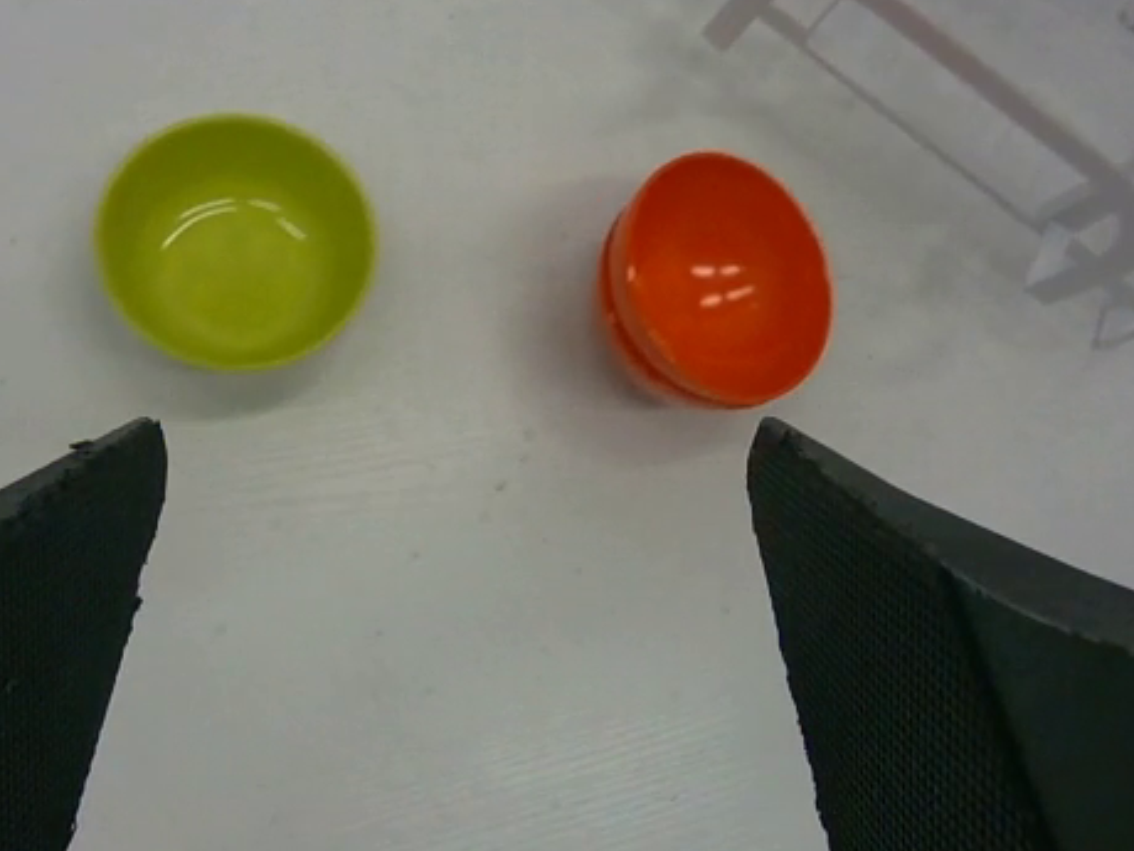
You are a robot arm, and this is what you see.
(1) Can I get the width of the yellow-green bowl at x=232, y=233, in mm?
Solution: The real-world width of the yellow-green bowl at x=232, y=233 is close to 112 mm.
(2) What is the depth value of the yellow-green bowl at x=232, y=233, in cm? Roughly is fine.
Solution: The z-distance from the camera to the yellow-green bowl at x=232, y=233 is 43 cm.
